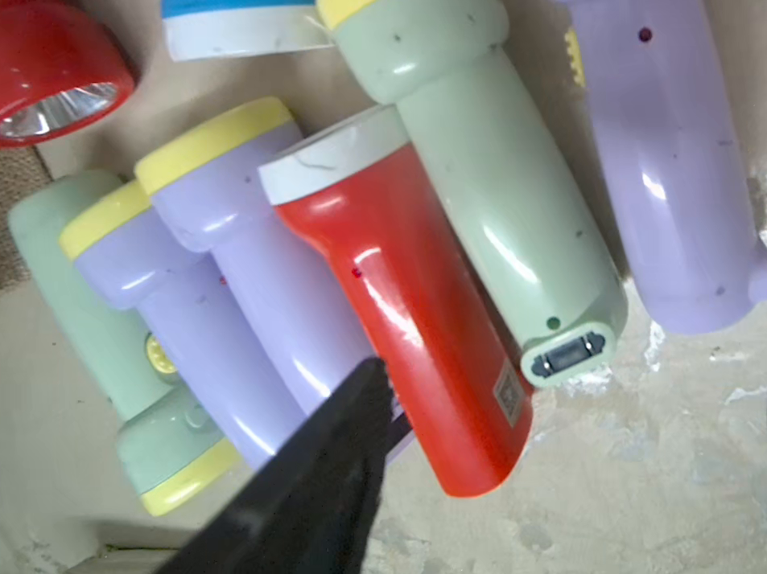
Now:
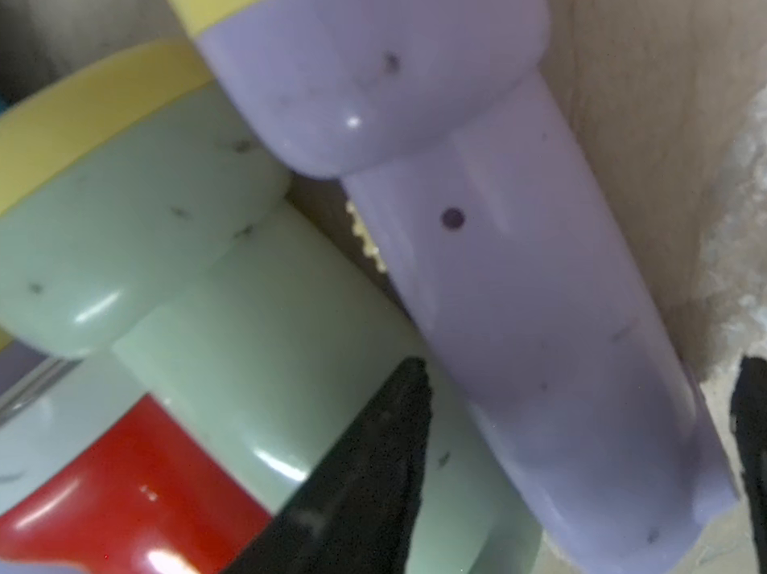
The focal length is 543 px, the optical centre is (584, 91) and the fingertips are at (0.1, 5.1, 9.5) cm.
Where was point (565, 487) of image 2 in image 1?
[676, 229]
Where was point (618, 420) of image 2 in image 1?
[713, 202]
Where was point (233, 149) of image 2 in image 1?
out of view
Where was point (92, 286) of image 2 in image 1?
[419, 48]
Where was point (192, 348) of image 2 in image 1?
[448, 112]
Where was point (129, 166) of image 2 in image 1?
out of view
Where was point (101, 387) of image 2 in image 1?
[384, 130]
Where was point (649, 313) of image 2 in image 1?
[738, 148]
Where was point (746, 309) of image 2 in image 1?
out of view
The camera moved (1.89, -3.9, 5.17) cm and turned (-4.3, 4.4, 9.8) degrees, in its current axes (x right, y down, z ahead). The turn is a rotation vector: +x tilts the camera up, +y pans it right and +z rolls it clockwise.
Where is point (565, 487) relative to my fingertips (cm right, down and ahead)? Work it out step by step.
Match in image 1: (676, 229)
Lens distortion: small
Corrected for the turn = (676, 229) rotated by (4.3, -4.4, -9.8) degrees = (651, 172)
Disparity in y = 172 − 487 = -315 px
Pixels from centre = 172 − 91 = 81 px
Depth = (focal length × move down − pixels from centre × move ahead) ÷ disparity = (543 × (-3.9) − 81 × 5.17) ÷ (-315) = (-2117.7 − 418.77) ÷ (-315) = -2536.47 ÷ (-315) = 8.1 cm
Right of the camera ≈ -0.3 cm
Down from the camera ≈ 5.5 cm
From the fingertips = (right, down, depth) − fingertips = (-0.3, 5.5, 8.1) − (0.1, 5.1, 9.5) = (-0.4, 0.4, -1.4) cm
Would the fingertips close on that exact spot? yes
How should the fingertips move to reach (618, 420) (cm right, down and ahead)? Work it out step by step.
Match in image 1: (713, 202)
Lens distortion: small
Corrected for the turn = (713, 202) rotated by (4.3, -4.4, -9.8) degrees = (682, 140)
Disparity in y = 140 − 420 = -280 px
Pixels from centre = 140 − 91 = 49 px
Depth = (focal length × move down − pixels from centre × move ahead) ÷ disparity = (543 × (-3.9) − 49 × 5.17) ÷ (-280) = (-2117.7 − 253.33) ÷ (-280) = -2371.03 ÷ (-280) = 8.5 cm
Right of the camera ≈ 0.5 cm
Down from the camera ≈ 4.8 cm
From the fingertips = (right, down, depth) − fingertips = (0.5, 4.8, 8.5) − (0.1, 5.1, 9.5) = (0.4, -0.3, -1.0) cm
Would the fingertips close on that exact spot? yes
